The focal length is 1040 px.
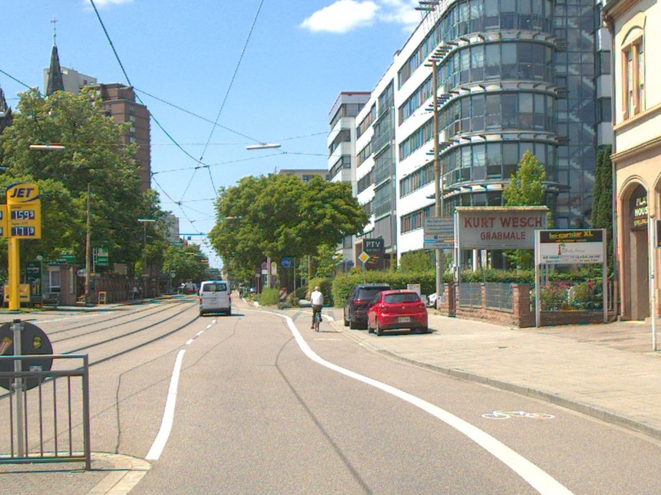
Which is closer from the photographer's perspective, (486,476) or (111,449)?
(486,476)

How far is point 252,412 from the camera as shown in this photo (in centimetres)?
1226

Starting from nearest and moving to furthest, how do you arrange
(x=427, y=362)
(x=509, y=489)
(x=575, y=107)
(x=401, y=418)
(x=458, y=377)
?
(x=509, y=489), (x=401, y=418), (x=458, y=377), (x=427, y=362), (x=575, y=107)

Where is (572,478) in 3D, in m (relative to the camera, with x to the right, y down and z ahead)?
(1.92, 1.74, 8.14)

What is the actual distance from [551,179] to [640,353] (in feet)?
165

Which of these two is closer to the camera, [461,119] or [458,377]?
[458,377]

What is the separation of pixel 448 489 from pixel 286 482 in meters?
1.24

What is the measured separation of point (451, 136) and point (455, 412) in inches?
2284

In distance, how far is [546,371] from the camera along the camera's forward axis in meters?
16.9

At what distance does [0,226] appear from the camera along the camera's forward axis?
6719 cm

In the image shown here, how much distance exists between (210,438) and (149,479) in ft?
7.05

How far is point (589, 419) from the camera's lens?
38.8ft

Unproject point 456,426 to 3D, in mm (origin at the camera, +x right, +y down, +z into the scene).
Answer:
(1361, 1849, 11146)

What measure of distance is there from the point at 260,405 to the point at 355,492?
577 cm

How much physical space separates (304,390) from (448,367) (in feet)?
16.6

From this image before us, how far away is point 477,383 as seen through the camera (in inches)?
639

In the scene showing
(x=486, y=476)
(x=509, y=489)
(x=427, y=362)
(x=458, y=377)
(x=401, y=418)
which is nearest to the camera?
(x=509, y=489)

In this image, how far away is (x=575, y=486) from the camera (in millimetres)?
7732

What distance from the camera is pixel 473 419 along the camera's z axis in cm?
1181

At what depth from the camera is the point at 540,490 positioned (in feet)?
25.1

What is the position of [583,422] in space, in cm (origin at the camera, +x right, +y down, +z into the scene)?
(281, 186, 1145)

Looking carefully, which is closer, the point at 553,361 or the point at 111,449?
the point at 111,449

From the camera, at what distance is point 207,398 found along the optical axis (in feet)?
46.3
